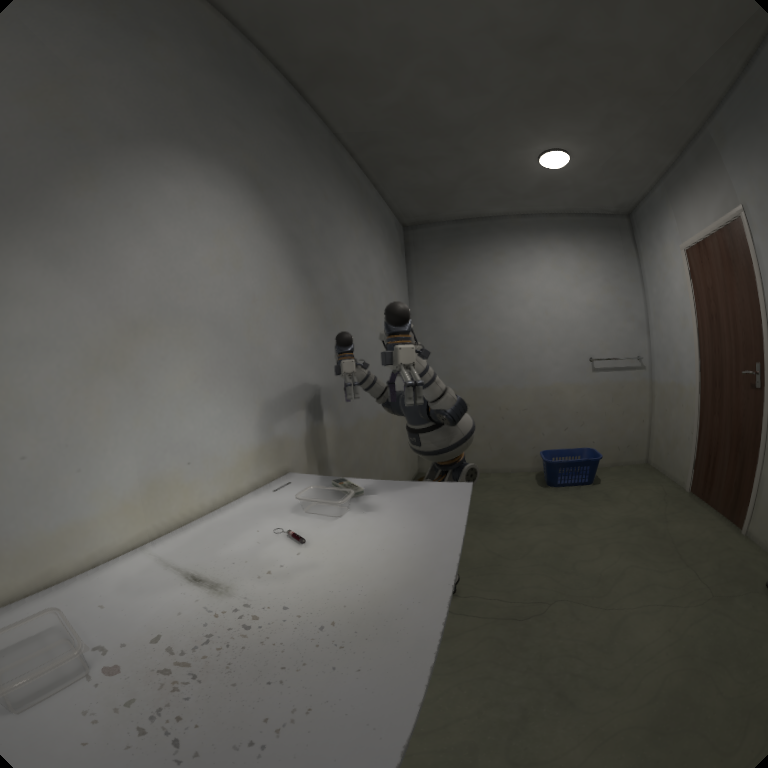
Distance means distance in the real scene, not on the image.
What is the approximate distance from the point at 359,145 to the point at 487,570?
279.0 cm

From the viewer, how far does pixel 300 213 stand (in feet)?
4.360

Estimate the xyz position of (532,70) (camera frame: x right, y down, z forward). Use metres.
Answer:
(0.788, -1.663, 0.987)

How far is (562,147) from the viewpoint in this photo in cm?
164.1

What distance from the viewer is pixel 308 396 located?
139.0 cm

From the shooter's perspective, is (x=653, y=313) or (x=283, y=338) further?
(x=653, y=313)

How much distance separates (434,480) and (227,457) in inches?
35.91

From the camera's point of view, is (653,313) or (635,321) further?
(635,321)

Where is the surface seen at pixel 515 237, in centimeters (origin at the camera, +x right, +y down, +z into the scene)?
(135.8, -151.3, 289.6)

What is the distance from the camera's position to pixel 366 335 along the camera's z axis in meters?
2.097

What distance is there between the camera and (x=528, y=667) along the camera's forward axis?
788mm

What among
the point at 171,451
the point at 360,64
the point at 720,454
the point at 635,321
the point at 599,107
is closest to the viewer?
the point at 171,451

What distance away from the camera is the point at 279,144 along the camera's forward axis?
1.121m

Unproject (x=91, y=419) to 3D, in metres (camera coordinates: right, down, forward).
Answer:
(-0.630, 0.077, 0.488)

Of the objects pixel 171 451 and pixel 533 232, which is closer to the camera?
pixel 171 451

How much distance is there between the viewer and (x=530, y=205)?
263.6 cm

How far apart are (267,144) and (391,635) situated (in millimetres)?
1624

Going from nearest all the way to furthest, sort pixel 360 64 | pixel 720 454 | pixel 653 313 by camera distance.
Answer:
pixel 360 64 < pixel 720 454 < pixel 653 313

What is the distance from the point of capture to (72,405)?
0.443 m

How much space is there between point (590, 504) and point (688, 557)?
1.009m

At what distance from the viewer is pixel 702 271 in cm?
145.5

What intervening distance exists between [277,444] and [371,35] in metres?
1.891

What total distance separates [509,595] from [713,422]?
1.994 metres
